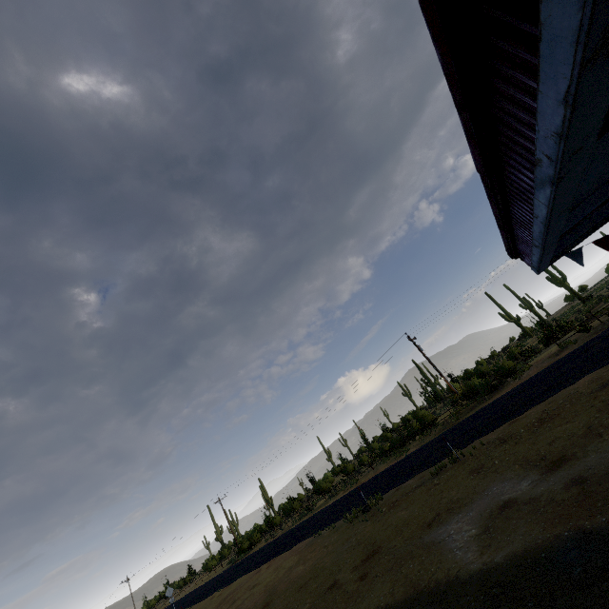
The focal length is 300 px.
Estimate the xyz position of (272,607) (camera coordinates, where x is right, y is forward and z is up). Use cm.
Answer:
(-139, 1330, -1324)

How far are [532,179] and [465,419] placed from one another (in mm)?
24318

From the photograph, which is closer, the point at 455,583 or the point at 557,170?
the point at 557,170

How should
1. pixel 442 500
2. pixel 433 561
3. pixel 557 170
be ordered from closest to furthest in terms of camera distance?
pixel 557 170 < pixel 433 561 < pixel 442 500

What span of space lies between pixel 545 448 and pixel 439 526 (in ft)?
13.4

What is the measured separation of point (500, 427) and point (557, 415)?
3.83 metres

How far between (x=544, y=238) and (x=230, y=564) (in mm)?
54924

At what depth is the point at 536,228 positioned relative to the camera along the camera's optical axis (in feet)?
12.3

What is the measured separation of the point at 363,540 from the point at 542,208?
15106mm

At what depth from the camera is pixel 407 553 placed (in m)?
9.34

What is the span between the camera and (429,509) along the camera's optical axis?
11.2 metres

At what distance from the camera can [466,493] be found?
10.3 meters

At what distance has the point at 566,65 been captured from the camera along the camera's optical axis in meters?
1.24

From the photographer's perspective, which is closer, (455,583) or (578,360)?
(455,583)

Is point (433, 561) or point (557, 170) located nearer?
point (557, 170)

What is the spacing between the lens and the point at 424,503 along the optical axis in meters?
12.1

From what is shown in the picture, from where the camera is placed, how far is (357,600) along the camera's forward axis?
28.6 feet

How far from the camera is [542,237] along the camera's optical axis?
12.7ft

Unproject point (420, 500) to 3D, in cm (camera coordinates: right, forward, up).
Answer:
(483, 1272, -821)

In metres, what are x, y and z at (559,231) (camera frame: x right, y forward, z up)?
(3.35, 3.99, 0.95)

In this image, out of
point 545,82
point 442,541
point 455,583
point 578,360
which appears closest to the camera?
point 545,82

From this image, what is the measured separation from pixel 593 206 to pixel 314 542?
21.8 metres

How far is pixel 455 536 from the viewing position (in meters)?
8.34
